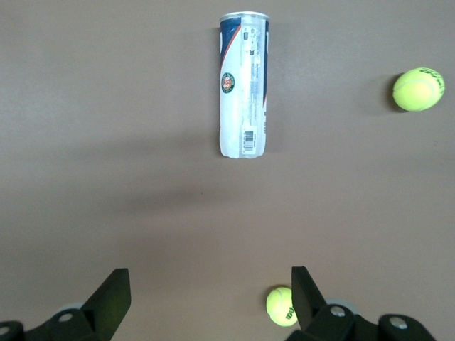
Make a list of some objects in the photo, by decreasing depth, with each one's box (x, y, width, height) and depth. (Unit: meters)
yellow tennis ball: [266, 287, 31, 40], 0.518 m
yellow tennis ball: [393, 67, 52, 44], 0.411 m
tennis ball can: [220, 11, 49, 147], 0.380 m

